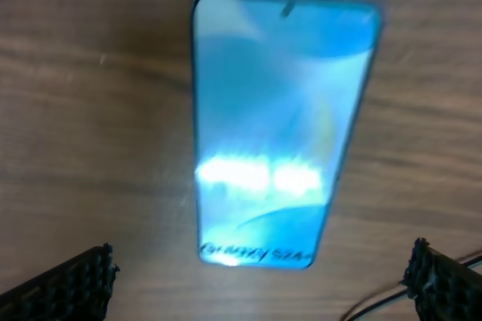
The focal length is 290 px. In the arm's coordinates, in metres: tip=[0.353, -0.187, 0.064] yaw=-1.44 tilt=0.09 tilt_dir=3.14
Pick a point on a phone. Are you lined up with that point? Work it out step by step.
Phone: pixel (283, 52)
Going straight down, the gripper lands at: (251, 163)
Offset right in the image: about 0.012 m
Offset up in the image: about 0.055 m
Image right, in the arm's axes = (cos(yaw), sin(yaw)) = (cos(-1.44), sin(-1.44)) = (0.130, -0.991)
Image up, in the arm's axes = (-sin(yaw), cos(yaw)) = (0.991, 0.130)
Move = offset right * image right + offset up * image up = 0.012 * (0.130, -0.991) + 0.055 * (0.991, 0.130) = (0.056, -0.005) m
Target = tip + move = (0.353, -0.187) + (0.056, -0.005) = (0.409, -0.192) m
Length of the move = sqrt(0.056^2 + (-0.005)^2) = 0.056 m
Lined up (within 0.02 m)? 0.056 >= 0.02, so no
